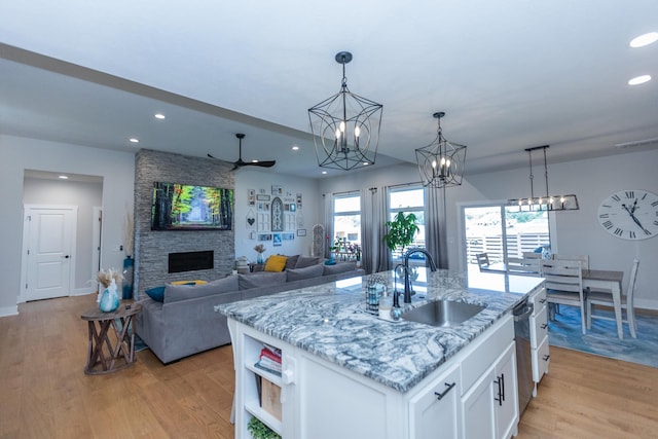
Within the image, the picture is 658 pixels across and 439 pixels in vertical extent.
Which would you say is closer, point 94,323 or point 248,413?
point 248,413

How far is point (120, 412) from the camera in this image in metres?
2.24

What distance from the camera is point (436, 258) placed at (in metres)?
6.49

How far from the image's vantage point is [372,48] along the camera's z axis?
6.57 ft

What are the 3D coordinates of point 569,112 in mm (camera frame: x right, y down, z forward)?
(2678, -1193, 3158)

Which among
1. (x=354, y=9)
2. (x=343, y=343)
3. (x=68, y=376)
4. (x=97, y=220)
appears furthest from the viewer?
(x=97, y=220)

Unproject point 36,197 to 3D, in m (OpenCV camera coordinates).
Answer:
(-6.32, -0.47, 6.12)

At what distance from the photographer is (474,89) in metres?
2.62

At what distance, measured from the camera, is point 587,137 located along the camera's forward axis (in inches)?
158

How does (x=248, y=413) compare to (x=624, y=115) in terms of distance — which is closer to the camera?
(x=248, y=413)

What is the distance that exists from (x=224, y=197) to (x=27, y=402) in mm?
4944

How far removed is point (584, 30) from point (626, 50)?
0.56m

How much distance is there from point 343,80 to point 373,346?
1.80 metres

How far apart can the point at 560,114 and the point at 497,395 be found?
3.19 metres

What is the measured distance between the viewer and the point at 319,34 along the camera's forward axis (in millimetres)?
1835

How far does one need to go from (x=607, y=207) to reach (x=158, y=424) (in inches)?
280

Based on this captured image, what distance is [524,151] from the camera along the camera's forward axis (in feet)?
15.4

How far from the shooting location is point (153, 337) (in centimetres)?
312

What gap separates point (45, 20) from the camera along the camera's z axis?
1.66 m

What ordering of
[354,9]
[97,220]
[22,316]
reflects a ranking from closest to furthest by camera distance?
[354,9]
[22,316]
[97,220]

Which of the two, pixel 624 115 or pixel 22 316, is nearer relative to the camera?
pixel 624 115

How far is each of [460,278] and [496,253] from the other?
4004mm

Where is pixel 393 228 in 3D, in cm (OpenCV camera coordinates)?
(154, 22, 680)
